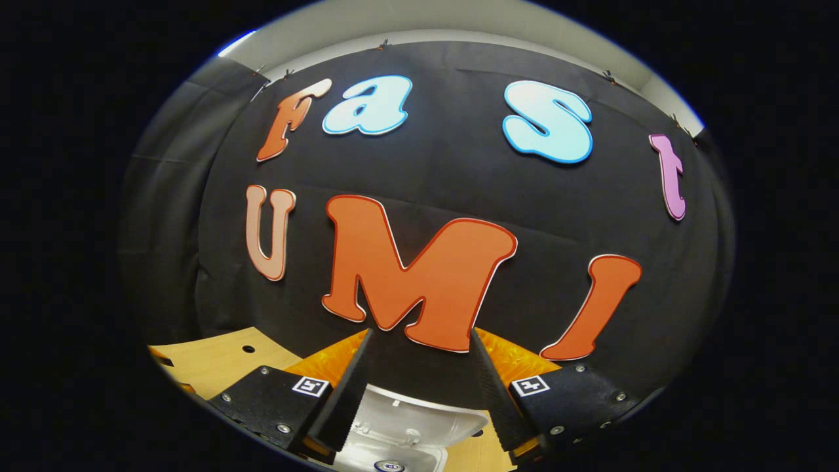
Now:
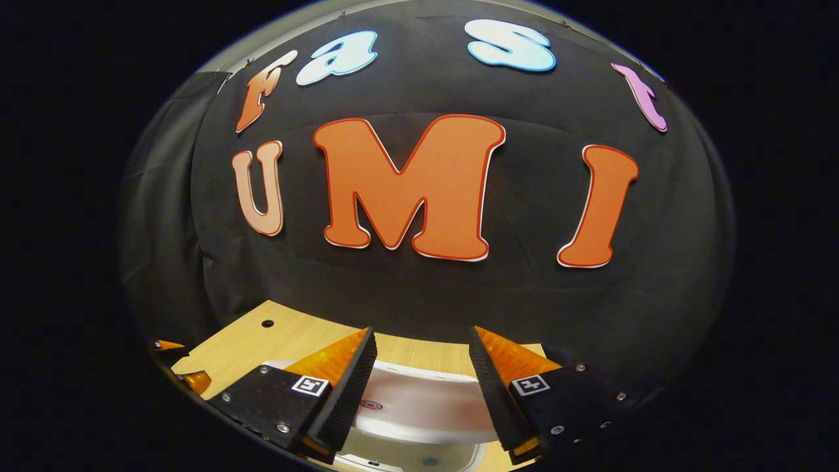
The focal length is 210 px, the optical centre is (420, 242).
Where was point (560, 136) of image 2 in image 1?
[572, 247]
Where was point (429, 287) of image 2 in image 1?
[412, 365]
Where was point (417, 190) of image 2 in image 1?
[418, 288]
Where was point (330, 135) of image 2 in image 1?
[343, 209]
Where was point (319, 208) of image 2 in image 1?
[321, 275]
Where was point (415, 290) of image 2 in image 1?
[398, 365]
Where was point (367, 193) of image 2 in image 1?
[369, 279]
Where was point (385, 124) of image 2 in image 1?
[399, 213]
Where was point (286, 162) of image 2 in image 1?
[297, 217]
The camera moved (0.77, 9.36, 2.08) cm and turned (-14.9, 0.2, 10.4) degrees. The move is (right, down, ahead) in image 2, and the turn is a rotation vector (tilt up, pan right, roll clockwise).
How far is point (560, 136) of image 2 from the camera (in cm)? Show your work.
Match in image 1: (572, 247)
Lens distortion: too large to triangulate
Depth ~ 25.1 cm
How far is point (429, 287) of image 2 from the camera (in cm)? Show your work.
Match in image 1: (412, 365)
Lens distortion: too large to triangulate
Depth ~ 45.7 cm
